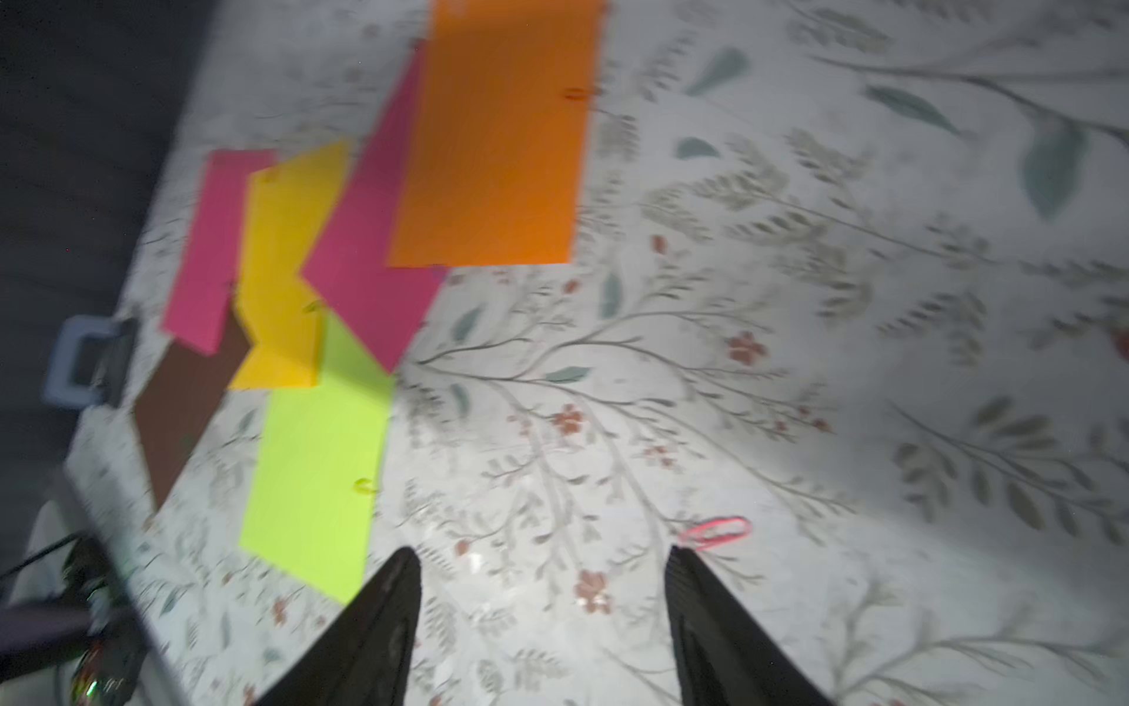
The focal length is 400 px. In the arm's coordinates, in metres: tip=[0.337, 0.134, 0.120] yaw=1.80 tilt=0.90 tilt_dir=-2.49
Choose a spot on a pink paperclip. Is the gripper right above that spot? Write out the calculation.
Pink paperclip: at (723, 530)
Spot straight below the gripper: (650, 537)
Gap right in the picture ~ 0.031 m
Gap up in the picture ~ 0.004 m
Picture right, in the arm's axes = (cos(yaw), sin(yaw)) = (cos(1.80), sin(1.80)) = (-0.227, 0.974)
Picture up, in the arm's axes = (-sin(yaw), cos(yaw)) = (-0.974, -0.227)
Move = gap right * picture right + gap up * picture up = 0.031 * (-0.227, 0.974) + 0.004 * (-0.974, -0.227) = (-0.011, 0.029) m
Target = tip + move = (0.337, 0.134) + (-0.011, 0.029) = (0.326, 0.163) m
Distance to move = sqrt((-0.011)**2 + 0.029**2) = 0.031 m
Lined up (within 0.02 m)? 0.031 >= 0.02, so no
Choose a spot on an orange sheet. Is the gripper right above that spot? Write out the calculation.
Orange sheet: at (488, 202)
Spot straight below the gripper: (650, 537)
Gap right in the picture ~ -0.090 m
Gap up in the picture ~ 0.187 m
Picture right, in the arm's axes = (cos(yaw), sin(yaw)) = (cos(1.80), sin(1.80)) = (-0.227, 0.974)
Picture up, in the arm's axes = (-sin(yaw), cos(yaw)) = (-0.974, -0.227)
Move = gap right * picture right + gap up * picture up = -0.090 * (-0.227, 0.974) + 0.187 * (-0.974, -0.227) = (-0.162, -0.130) m
Target = tip + move = (0.337, 0.134) + (-0.162, -0.130) = (0.175, 0.004) m
Distance to move = sqrt((-0.162)**2 + (-0.130)**2) = 0.208 m
Lined up (within 0.02 m)? 0.208 >= 0.02, so no
